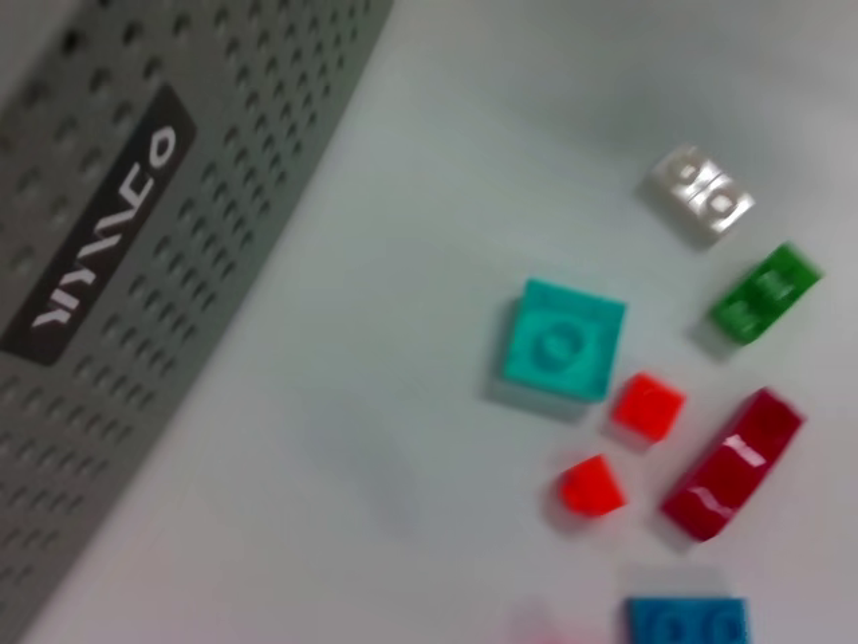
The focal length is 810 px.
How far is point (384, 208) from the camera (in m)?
0.270
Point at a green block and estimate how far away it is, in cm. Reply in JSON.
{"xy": [752, 307], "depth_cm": 25.5}
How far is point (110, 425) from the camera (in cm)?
20.0
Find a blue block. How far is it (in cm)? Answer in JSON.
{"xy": [660, 620], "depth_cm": 22.8}
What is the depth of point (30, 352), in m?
0.153
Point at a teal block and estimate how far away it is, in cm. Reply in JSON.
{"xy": [561, 352], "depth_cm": 24.9}
